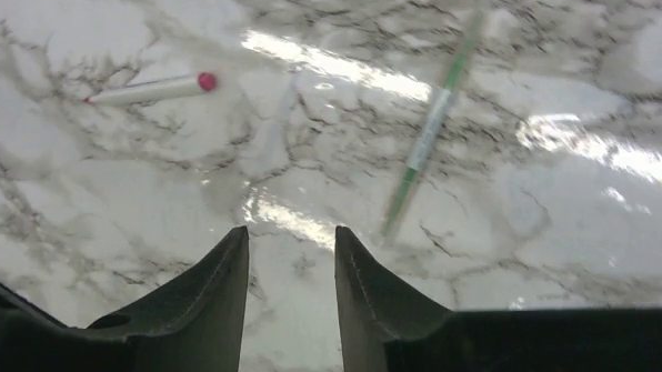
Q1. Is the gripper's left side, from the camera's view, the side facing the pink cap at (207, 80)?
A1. yes

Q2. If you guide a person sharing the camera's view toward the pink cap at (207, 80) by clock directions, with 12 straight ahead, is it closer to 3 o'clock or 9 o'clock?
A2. 9 o'clock

